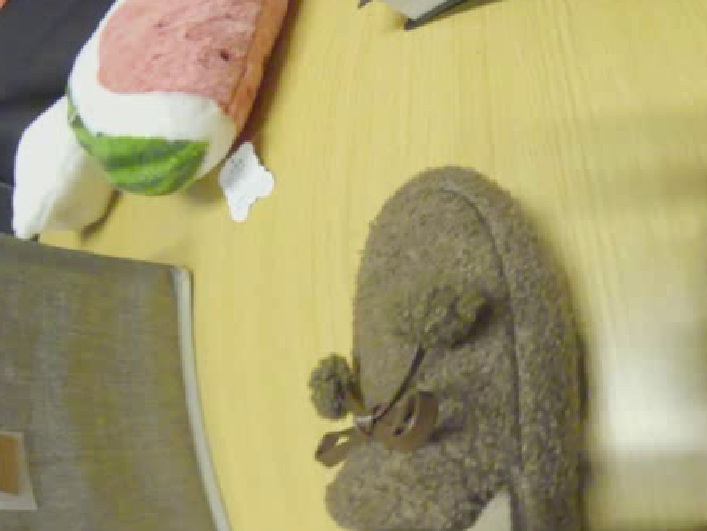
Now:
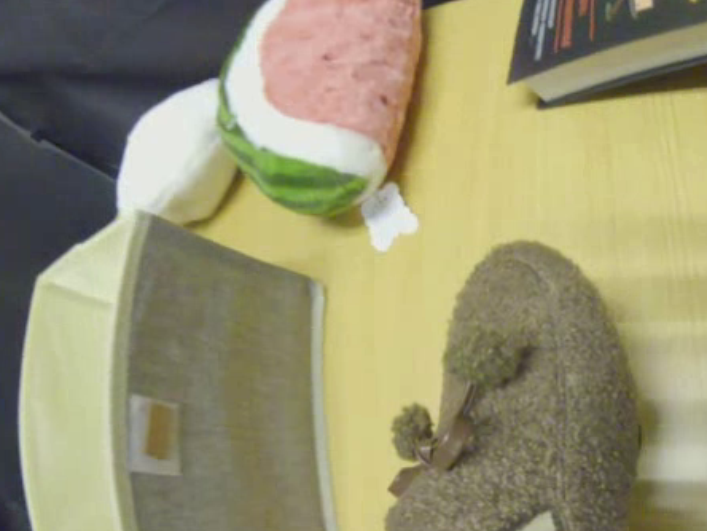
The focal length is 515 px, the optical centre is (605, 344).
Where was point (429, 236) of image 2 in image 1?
[284, 195]
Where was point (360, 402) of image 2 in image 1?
[233, 402]
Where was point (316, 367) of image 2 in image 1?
[186, 369]
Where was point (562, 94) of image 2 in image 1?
[431, 8]
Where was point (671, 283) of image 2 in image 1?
[566, 203]
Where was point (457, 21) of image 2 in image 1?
out of view
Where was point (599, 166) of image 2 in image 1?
[472, 76]
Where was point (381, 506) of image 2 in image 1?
[264, 530]
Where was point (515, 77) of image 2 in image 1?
out of view
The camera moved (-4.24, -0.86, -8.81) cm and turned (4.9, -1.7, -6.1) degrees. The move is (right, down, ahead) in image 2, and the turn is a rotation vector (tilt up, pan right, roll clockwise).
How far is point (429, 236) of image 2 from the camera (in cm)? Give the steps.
Match in image 1: (284, 195)
Lens distortion: too large to triangulate
Estimated depth: about 34.3 cm
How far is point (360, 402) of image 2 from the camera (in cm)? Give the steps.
Match in image 1: (233, 402)
Lens distortion: too large to triangulate
Estimated depth: about 31.5 cm
